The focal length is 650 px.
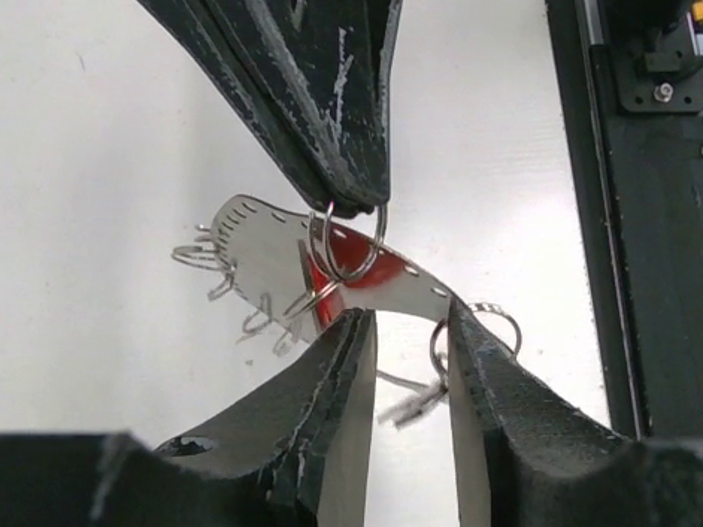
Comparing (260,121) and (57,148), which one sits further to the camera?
(57,148)

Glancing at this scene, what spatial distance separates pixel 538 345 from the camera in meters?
0.43

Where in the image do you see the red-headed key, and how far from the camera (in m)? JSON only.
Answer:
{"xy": [324, 294], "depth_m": 0.165}

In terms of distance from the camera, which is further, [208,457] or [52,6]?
[52,6]

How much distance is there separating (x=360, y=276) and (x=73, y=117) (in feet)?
1.23

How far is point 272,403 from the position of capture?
0.301ft

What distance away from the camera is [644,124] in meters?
0.47

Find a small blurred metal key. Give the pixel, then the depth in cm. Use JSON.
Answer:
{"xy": [409, 403], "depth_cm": 41.7}

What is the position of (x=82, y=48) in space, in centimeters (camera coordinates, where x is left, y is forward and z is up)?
(19.1, 47.9, 15.4)

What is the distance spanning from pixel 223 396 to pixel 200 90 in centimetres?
21.5

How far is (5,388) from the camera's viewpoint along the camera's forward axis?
421 millimetres

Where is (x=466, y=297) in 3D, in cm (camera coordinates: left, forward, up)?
(-7.9, 43.5, -2.3)

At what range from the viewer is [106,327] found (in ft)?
1.41

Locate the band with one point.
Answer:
[257,227]

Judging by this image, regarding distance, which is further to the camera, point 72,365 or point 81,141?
point 81,141

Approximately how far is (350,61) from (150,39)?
39.7 cm

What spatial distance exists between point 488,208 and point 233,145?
0.18 m

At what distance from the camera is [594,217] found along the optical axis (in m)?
0.46

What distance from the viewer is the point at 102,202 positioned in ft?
1.48

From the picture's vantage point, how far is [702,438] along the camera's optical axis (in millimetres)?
412
